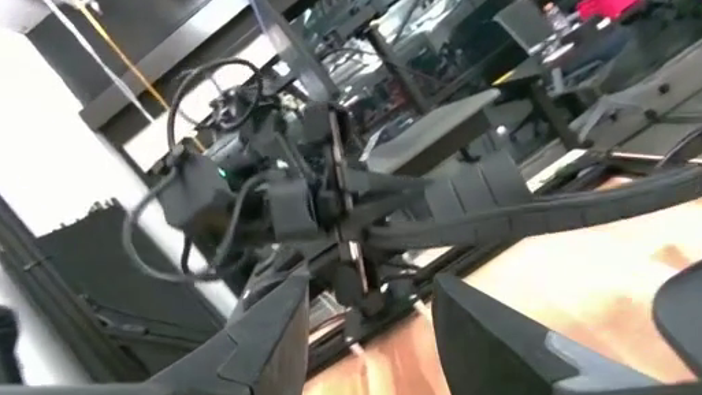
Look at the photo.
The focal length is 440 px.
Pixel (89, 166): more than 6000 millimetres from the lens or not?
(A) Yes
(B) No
B
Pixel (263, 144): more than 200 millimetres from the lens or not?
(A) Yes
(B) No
A
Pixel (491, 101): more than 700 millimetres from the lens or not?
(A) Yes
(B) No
A
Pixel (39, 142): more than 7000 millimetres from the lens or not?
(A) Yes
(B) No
B
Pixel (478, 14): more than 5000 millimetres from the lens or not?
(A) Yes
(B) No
B
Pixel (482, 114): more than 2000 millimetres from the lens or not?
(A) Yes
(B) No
B
